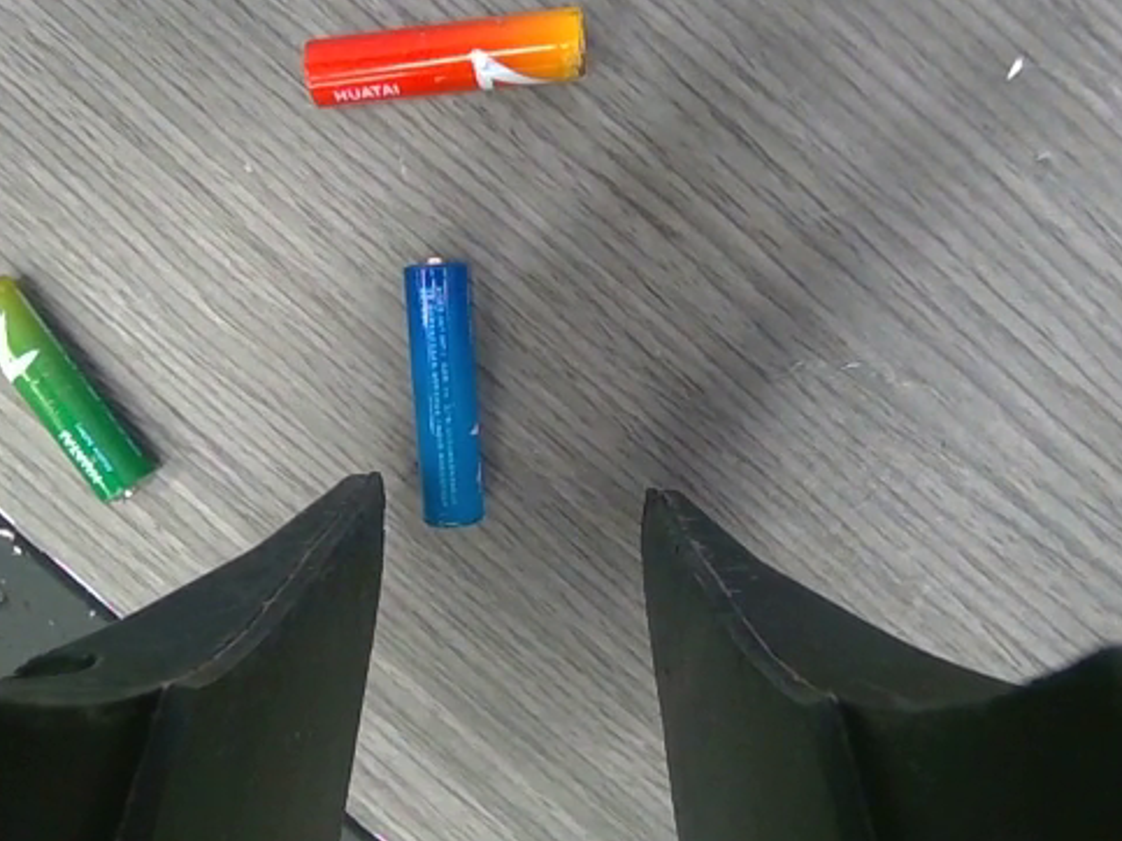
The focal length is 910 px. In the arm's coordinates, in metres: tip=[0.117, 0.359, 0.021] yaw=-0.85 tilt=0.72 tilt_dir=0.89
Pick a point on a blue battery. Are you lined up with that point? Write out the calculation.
Blue battery: pixel (444, 393)
Where the gripper would land if lowered straight down: (515, 496)
Offset right in the picture ≈ -0.010 m
Offset up in the picture ≈ 0.019 m
Picture right, in the arm's axes = (cos(yaw), sin(yaw)) = (cos(-0.85), sin(-0.85)) = (0.660, -0.751)
Picture up, in the arm's axes = (-sin(yaw), cos(yaw)) = (0.751, 0.660)
Move = offset right * picture right + offset up * picture up = -0.010 * (0.660, -0.751) + 0.019 * (0.751, 0.660) = (0.008, 0.020) m
New position = tip + move = (0.117, 0.359) + (0.008, 0.020) = (0.125, 0.379) m
Distance to move = sqrt(0.008^2 + 0.020^2) = 0.022 m
Lined up (within 0.02 m)? 0.022 >= 0.02, so no
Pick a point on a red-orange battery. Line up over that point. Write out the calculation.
Red-orange battery: pixel (444, 59)
Where the gripper would land if lowered straight down: (515, 496)
Offset right in the picture ≈ -0.009 m
Offset up in the picture ≈ 0.069 m
Picture right, in the arm's axes = (cos(yaw), sin(yaw)) = (cos(-0.85), sin(-0.85)) = (0.660, -0.751)
Picture up, in the arm's axes = (-sin(yaw), cos(yaw)) = (0.751, 0.660)
Move = offset right * picture right + offset up * picture up = -0.009 * (0.660, -0.751) + 0.069 * (0.751, 0.660) = (0.046, 0.052) m
New position = tip + move = (0.117, 0.359) + (0.046, 0.052) = (0.163, 0.411) m
Distance to move = sqrt(0.046^2 + 0.052^2) = 0.069 m
Lined up before moving (within 0.02 m)? 0.069 >= 0.02, so no
